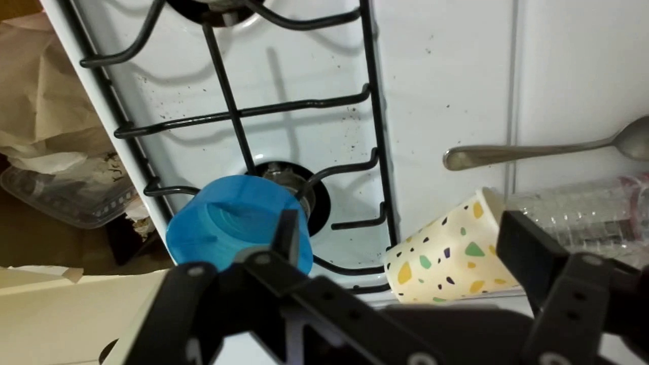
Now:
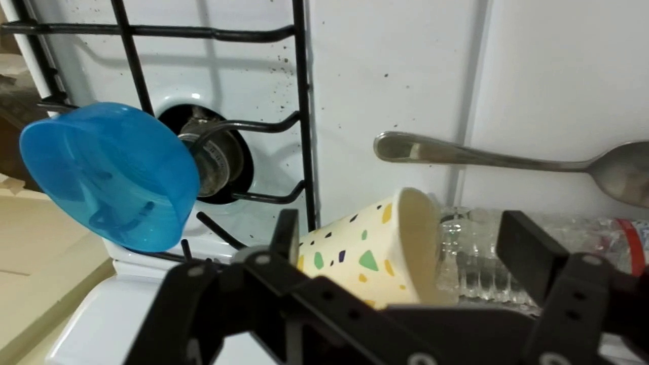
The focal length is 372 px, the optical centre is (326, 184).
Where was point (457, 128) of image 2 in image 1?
[506, 133]
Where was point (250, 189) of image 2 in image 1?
[329, 220]
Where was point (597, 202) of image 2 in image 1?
[625, 164]
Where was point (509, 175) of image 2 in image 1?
[553, 159]
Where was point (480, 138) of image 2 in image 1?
[526, 137]
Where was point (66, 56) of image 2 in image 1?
[154, 145]
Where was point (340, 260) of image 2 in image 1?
[447, 256]
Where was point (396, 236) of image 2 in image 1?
[494, 225]
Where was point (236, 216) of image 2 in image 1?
[319, 246]
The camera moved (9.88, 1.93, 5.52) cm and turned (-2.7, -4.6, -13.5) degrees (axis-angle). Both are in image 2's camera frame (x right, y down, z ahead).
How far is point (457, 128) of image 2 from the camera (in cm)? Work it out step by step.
In image 1: (506, 133)
Lens distortion: small
Corrected for the turn = (506, 133) rotated by (2.7, 4.6, 13.5) degrees = (555, 162)
Parallax in x = 555 − 457 = 98 px
Pixels from centre = 555 − 326 = 229 px
Depth = (focal length × move right − pixels from centre × move ahead) ÷ parallax = (372 × 9.88 − 229 × 5.52) ÷ 98 = (3675.36 − 1264.08) ÷ 98 = 2411.28 ÷ 98 = 24.6 cm
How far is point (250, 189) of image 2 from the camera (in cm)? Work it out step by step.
In image 1: (329, 220)
Lens distortion: small
Corrected for the turn = (329, 220) rotated by (2.7, 4.6, 13.5) degrees = (352, 206)
Parallax in x = 352 − 250 = 102 px
Pixels from centre = 352 − 326 = 26 px
Depth = (focal length × move right − pixels from centre × move ahead) ÷ parallax = (372 × 9.88 − 26 × 5.52) ÷ 102 = (3675.36 − 143.52) ÷ 102 = 3531.84 ÷ 102 = 34.6 cm
